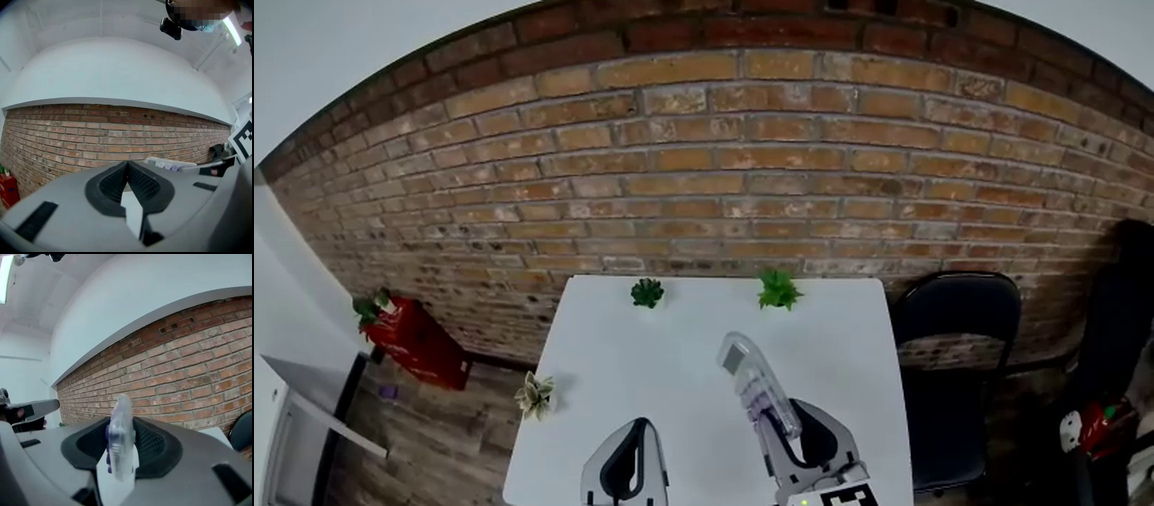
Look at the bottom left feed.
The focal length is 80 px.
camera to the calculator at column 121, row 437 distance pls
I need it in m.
0.082 m, roughly.

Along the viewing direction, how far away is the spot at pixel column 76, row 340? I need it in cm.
It's 72.8 cm away.

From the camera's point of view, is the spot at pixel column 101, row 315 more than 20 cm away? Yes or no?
Yes

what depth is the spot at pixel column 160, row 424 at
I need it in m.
Looks like 0.082 m.

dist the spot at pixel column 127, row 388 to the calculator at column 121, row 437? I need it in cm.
The distance is about 50.2 cm.

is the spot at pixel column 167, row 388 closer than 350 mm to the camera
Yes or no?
No

